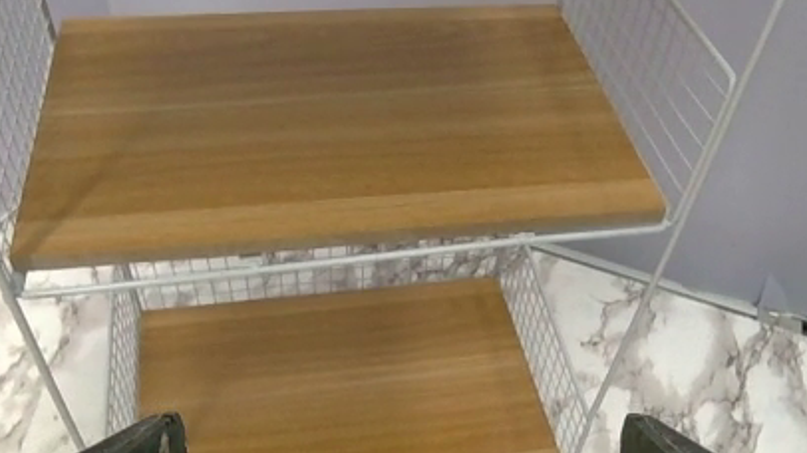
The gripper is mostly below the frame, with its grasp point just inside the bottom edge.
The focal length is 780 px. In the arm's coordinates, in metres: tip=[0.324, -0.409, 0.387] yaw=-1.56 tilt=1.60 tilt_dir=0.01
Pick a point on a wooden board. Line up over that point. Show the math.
Wooden board: pixel (344, 400)
Going straight down, the gripper lands: below the picture
Gap right in the picture: about -0.035 m
Gap up in the picture: about 0.259 m
Picture right, in the arm's axes = (cos(yaw), sin(yaw)) = (cos(-1.56), sin(-1.56)) = (0.011, -1.000)
Picture up, in the arm's axes = (-sin(yaw), cos(yaw)) = (1.000, 0.011)
Move = gap right * picture right + gap up * picture up = -0.035 * (0.011, -1.000) + 0.259 * (1.000, 0.011) = (0.259, 0.038) m
Goal = tip + move = (0.324, -0.409) + (0.259, 0.038) = (0.583, -0.371) m
Length of the move = sqrt(0.259^2 + 0.038^2) = 0.262 m
Already lined up (within 0.02 m)? 0.262 >= 0.02, so no
